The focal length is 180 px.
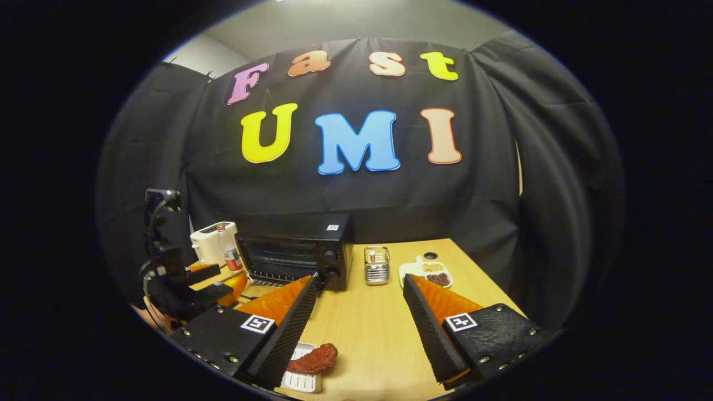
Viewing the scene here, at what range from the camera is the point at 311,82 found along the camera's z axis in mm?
654

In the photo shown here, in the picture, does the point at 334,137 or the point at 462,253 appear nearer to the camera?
the point at 462,253

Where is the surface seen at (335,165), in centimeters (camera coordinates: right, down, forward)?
(-9.4, -17.7, 71.7)

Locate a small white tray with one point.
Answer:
(301, 381)

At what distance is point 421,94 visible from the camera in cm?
63.4

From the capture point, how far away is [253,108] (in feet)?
2.247

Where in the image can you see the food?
(313, 359)

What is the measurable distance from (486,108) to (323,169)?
2.834 ft

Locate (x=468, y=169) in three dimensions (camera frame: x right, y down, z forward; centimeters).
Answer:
(48.0, -17.0, 66.8)

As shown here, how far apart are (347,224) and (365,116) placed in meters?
0.507

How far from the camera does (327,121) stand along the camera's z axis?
0.685 meters

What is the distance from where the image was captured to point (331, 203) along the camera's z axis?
749 millimetres

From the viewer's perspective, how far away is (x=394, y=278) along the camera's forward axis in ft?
1.617

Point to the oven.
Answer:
(294,247)

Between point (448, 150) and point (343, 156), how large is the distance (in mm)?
446

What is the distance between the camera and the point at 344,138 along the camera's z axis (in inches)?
27.34

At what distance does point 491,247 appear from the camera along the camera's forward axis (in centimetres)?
66.3

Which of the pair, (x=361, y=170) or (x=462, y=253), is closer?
(x=462, y=253)

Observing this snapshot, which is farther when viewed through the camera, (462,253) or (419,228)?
(419,228)

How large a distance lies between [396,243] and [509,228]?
575 mm
